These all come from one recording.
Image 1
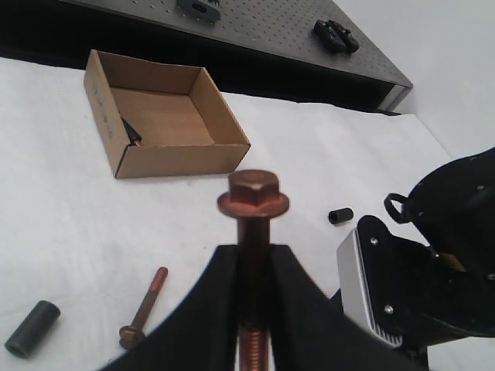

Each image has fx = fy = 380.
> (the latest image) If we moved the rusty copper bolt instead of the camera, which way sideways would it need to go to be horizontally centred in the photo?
right
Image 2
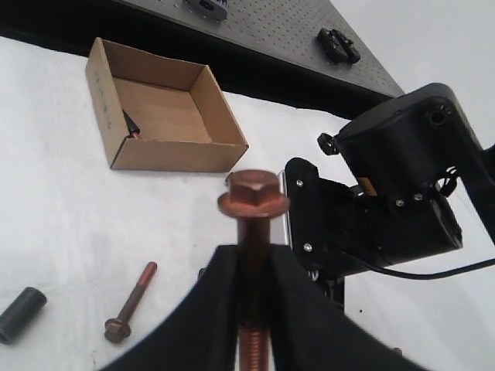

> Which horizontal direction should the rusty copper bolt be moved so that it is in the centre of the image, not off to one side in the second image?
right
